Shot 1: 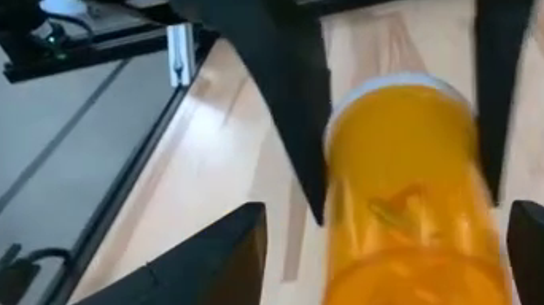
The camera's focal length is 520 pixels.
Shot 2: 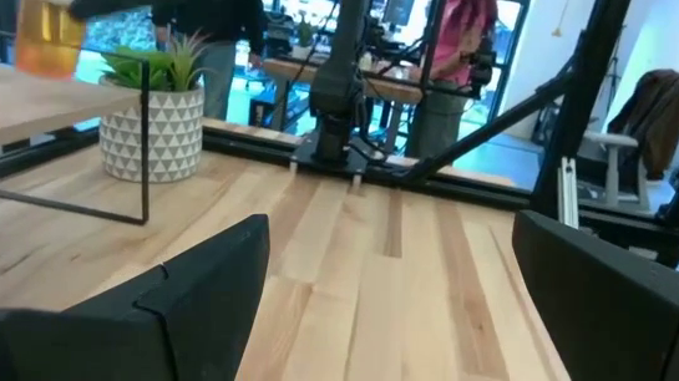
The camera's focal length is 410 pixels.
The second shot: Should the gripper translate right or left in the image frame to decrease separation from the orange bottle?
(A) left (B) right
(A) left
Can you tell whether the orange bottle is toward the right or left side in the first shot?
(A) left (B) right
(B) right
